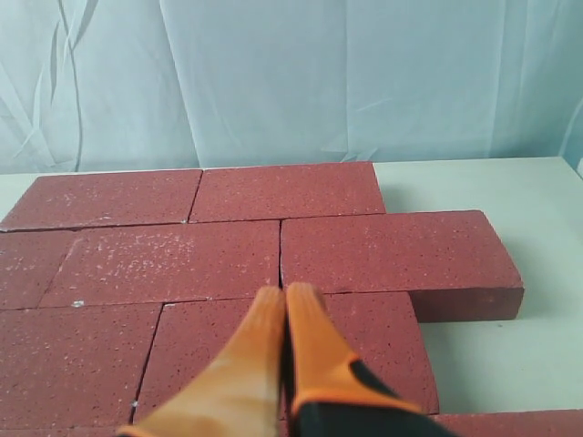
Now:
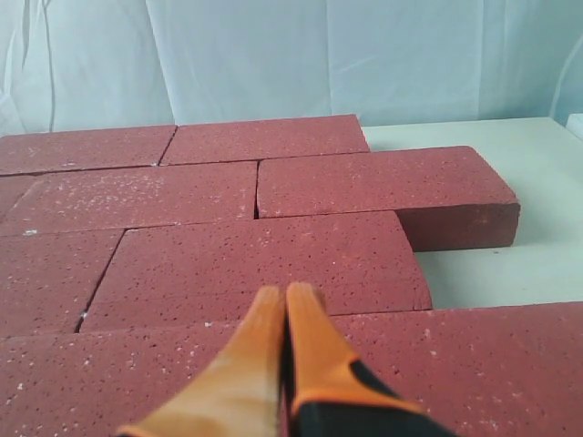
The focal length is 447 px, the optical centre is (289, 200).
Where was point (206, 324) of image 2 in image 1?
hidden
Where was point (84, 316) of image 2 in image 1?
[135, 406]
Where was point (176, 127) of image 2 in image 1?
[201, 173]
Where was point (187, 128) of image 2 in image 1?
[211, 174]
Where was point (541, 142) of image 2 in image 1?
[551, 190]
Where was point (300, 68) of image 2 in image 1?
[318, 107]
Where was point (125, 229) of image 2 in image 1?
[163, 304]
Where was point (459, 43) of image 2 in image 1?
[476, 85]
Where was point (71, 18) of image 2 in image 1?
[97, 59]
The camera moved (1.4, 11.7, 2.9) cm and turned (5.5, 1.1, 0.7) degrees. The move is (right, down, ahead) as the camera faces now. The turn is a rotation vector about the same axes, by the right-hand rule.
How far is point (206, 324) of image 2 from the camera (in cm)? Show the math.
Match in image 1: hidden, so can't triangulate
Estimated depth ≈ 29.1 cm
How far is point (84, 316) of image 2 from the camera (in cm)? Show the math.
Match in image 1: (135, 406)
Lens distortion: small
Corrected for the turn = (135, 406) rotated by (-5.5, -1.1, -0.7) degrees = (120, 464)
Disparity in y = 464 − 316 = 148 px
Pixels from centre = 464 − 200 = 264 px
Depth = (focal length × move down − pixels from centre × move ahead) / disparity = (447 × 11.7 − 264 × 2.9) / 148 = (5229.9 − 765.6) / 148 = 4464.3 / 148 = 30.2 cm
